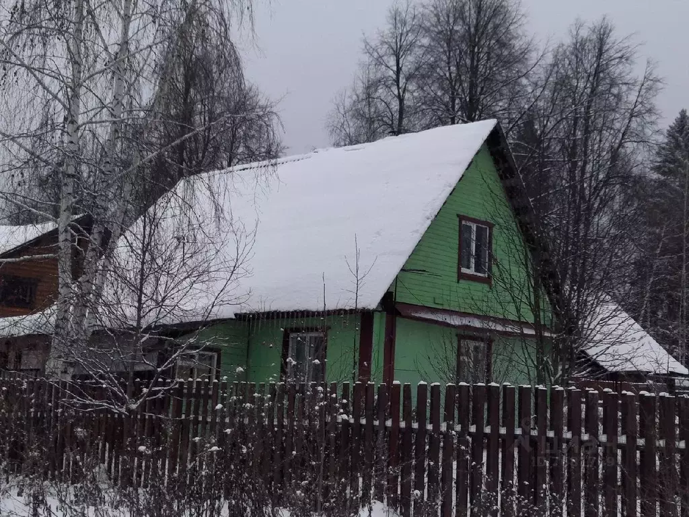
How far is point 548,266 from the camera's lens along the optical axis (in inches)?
424

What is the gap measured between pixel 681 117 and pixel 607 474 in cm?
4493

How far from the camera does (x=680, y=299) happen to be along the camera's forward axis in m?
29.2

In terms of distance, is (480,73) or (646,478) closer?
(646,478)

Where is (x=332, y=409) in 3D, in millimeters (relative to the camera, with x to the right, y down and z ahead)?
(-116, 1410, 6887)

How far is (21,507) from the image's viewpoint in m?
7.50

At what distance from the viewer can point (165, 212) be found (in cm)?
994

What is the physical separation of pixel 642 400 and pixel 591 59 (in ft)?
90.5

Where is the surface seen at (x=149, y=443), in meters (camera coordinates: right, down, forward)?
(-2.07, 1.97, 7.85)

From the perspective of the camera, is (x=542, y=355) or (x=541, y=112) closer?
(x=542, y=355)

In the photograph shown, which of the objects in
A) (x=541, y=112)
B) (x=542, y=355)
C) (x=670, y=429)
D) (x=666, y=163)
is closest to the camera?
(x=670, y=429)

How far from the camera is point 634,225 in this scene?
1173 centimetres

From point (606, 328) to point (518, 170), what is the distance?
12.6ft

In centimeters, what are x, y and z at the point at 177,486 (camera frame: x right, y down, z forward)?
(-146, 200, 646)

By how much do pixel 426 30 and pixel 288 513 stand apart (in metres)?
28.6

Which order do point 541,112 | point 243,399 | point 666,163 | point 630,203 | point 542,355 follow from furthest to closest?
point 666,163
point 541,112
point 630,203
point 542,355
point 243,399

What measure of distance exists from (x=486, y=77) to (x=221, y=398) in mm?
24405

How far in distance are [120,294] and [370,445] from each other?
3.68 metres

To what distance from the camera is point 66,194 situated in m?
9.78

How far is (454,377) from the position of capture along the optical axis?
37.1 ft

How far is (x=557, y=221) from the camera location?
11742 millimetres

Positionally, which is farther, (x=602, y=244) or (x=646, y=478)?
(x=602, y=244)

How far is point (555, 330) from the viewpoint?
1005cm
